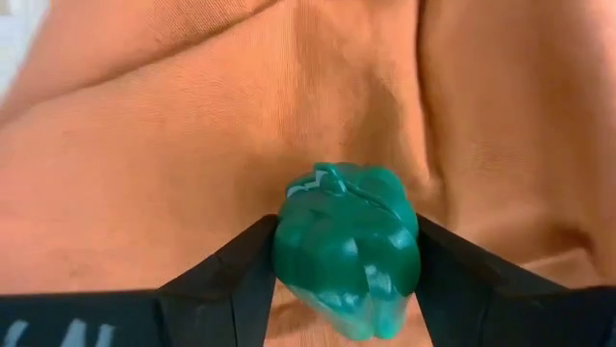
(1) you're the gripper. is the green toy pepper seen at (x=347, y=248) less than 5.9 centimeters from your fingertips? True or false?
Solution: True
